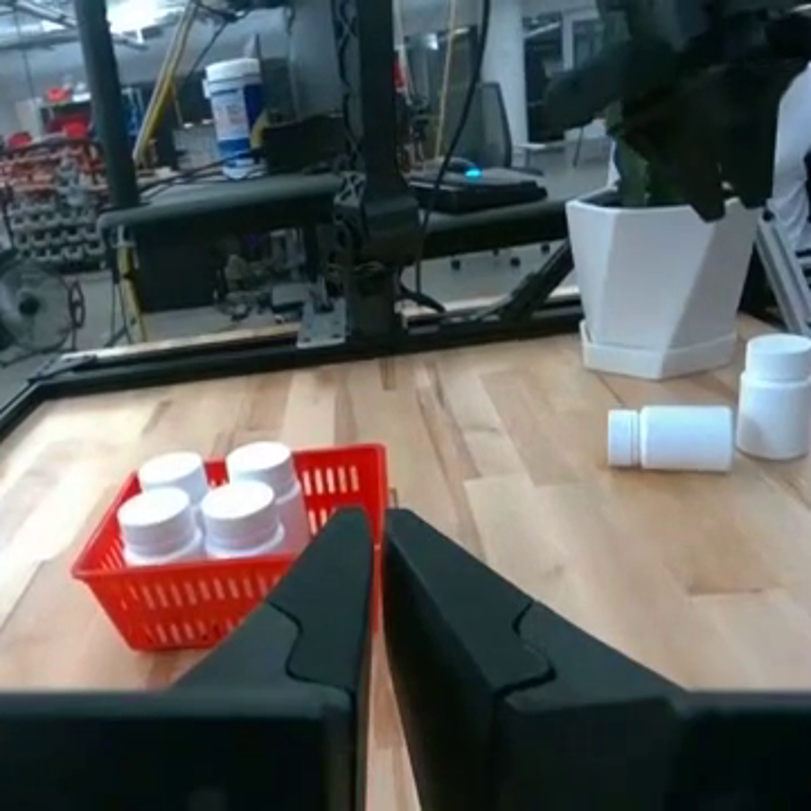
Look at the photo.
To find the basket seen at <237, 566> in a copy of this photo flipped top-to-bottom, should you look on the right or left?
Answer:
left
Were the upright bottle seen at <776, 393> exchanged with an item placed at the very middle of the picture, in which direction, right or left, would the upright bottle seen at <776, 393> be carried?
Answer:
left
Swinging the camera to the left, is the pot seen at <663, 280> lost from view earlier or later than the middle of the current shot?
Answer:
earlier
Would the upright bottle seen at <776, 393> fit inside a box that only just holds the pot seen at <663, 280>?
Answer:
yes
